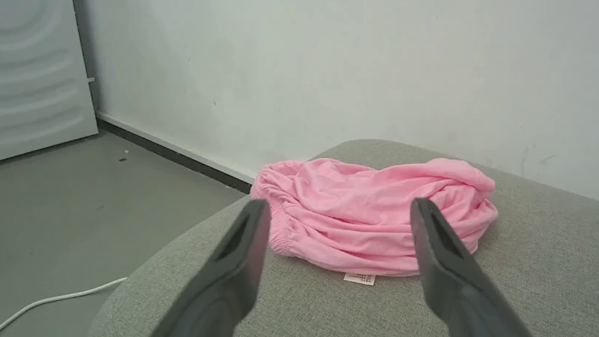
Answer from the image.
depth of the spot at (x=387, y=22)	687 millimeters
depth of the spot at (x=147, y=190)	1174 millimeters
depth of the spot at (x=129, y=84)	1355 millimeters
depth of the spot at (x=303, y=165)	414 millimeters
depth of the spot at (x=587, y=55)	500 millimeters
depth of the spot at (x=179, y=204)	1105 millimeters
